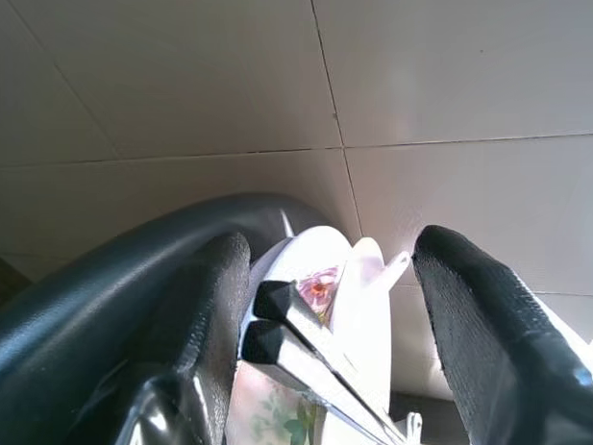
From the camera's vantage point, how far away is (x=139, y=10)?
0.953 ft

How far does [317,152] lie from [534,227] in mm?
209

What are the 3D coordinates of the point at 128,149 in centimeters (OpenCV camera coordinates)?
(-18.4, -8.0, 42.3)

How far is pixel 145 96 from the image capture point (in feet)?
1.173

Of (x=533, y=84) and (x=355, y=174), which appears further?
(x=355, y=174)

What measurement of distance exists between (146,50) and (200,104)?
6.0cm

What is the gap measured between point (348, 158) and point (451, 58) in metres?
0.120

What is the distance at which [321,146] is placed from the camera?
1.138 feet

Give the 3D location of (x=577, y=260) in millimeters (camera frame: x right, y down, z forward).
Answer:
(269, 37, 369)

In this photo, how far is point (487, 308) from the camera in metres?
0.064

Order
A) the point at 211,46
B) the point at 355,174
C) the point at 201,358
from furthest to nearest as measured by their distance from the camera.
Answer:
the point at 355,174
the point at 211,46
the point at 201,358

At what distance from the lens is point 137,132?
39.8 centimetres

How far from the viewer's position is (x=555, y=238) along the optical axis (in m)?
0.354

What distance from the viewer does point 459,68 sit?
258 mm

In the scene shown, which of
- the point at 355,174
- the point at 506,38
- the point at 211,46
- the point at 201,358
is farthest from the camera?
the point at 355,174

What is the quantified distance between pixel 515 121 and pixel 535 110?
14 mm

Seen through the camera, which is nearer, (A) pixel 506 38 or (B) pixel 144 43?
(A) pixel 506 38

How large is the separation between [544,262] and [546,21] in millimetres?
246

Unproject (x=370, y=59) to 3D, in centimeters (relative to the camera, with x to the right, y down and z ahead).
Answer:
(5.2, -11.6, 27.1)

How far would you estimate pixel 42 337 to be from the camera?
110mm

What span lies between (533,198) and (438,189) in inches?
3.02

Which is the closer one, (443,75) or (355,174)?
(443,75)

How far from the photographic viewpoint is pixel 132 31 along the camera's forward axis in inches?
12.06
